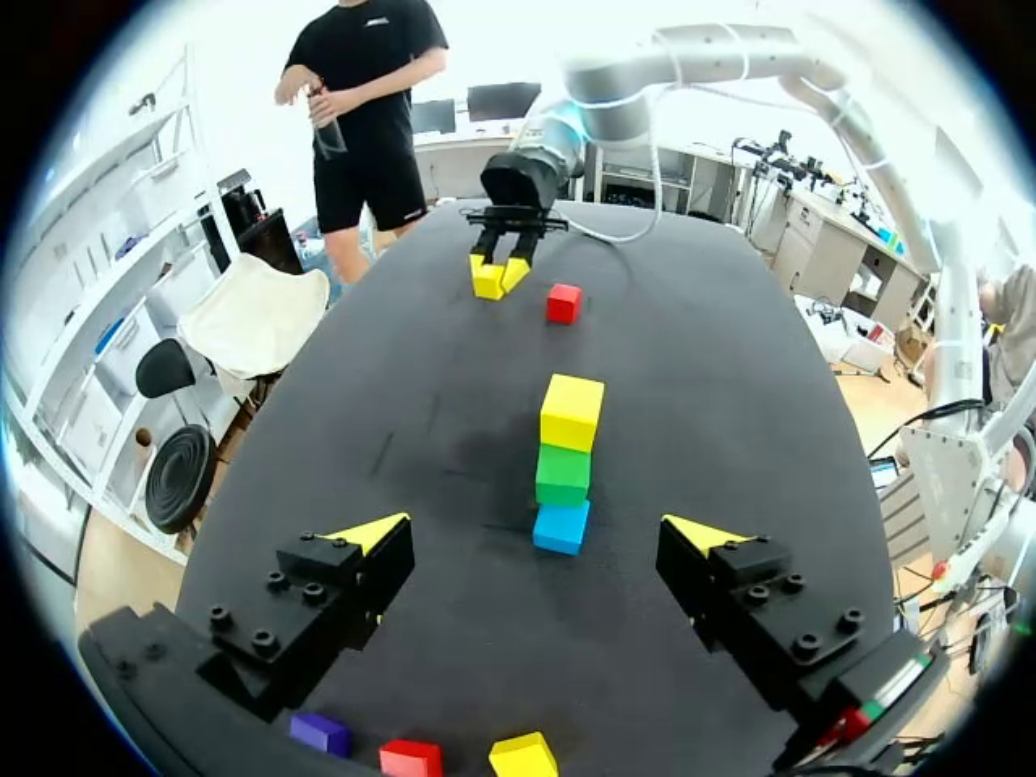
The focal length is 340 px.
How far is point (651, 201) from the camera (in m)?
2.258
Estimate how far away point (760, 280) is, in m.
0.459
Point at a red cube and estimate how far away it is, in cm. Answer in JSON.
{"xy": [567, 298], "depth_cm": 35.0}
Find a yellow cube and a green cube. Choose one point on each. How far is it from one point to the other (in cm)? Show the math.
Yellow cube: pixel (570, 413), depth ~ 18.0 cm
Green cube: pixel (562, 470), depth ~ 19.0 cm
Offset in the image plane ~ 3.3 cm
Depth offset = 19.0 - 18.0 = 1.0 cm
Distance = sqrt(offset in the image plane**2 + depth offset**2) = sqrt(3.3**2 + 1.0**2) = 3.4 cm
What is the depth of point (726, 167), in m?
1.958
